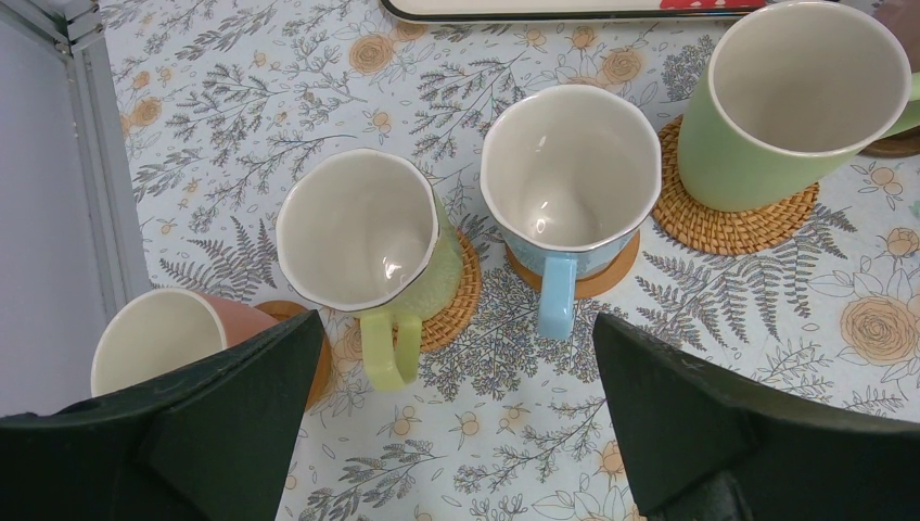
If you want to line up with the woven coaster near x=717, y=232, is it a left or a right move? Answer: Right
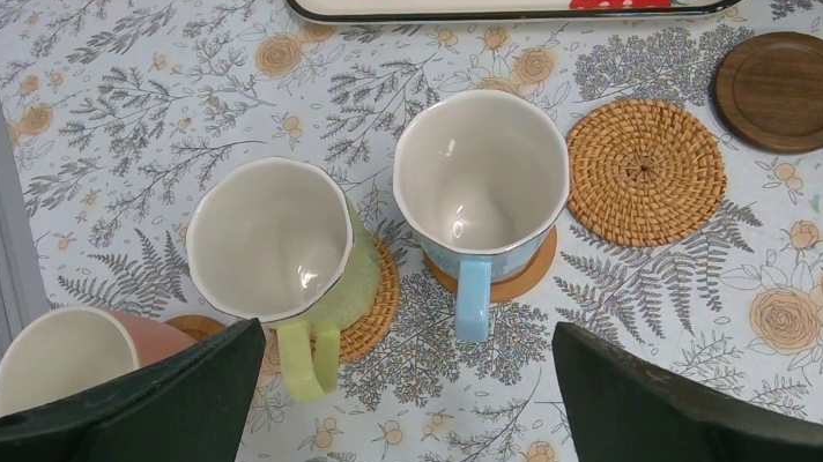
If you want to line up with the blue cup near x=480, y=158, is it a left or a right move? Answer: Right
